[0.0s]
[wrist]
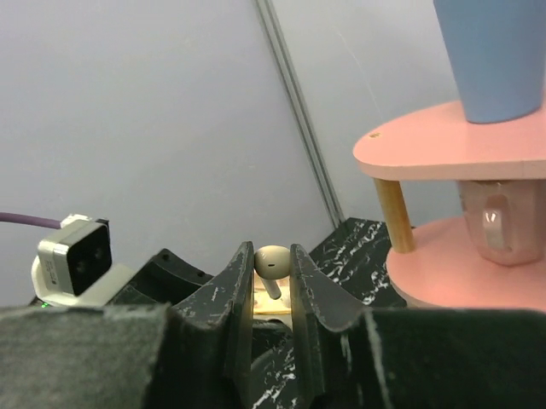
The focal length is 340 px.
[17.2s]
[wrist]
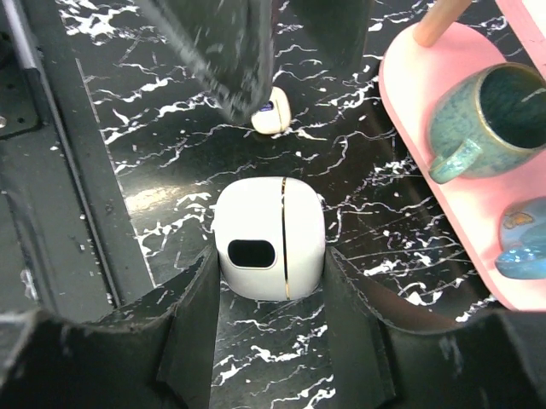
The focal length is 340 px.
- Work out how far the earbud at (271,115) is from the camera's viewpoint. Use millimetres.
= 367
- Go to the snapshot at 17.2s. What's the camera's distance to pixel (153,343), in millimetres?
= 62
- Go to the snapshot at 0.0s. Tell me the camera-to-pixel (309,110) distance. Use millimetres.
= 868
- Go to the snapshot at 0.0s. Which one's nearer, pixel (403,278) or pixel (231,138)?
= pixel (403,278)
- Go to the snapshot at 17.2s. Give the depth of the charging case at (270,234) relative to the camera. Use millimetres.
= 126
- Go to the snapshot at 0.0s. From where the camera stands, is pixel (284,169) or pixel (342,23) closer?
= pixel (342,23)
